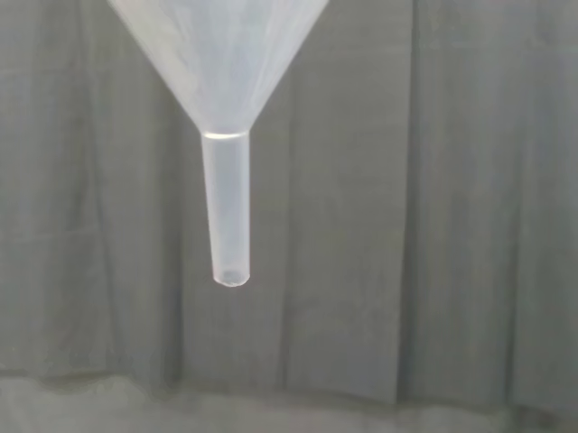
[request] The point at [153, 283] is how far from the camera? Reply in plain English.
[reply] The distance from the camera to the point at [153, 283] is 113.1 centimeters.
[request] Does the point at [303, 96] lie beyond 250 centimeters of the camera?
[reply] nope
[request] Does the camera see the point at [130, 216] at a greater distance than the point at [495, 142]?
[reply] yep
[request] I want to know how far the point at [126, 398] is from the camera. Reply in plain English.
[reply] The z-distance from the camera to the point at [126, 398] is 126.0 centimeters.
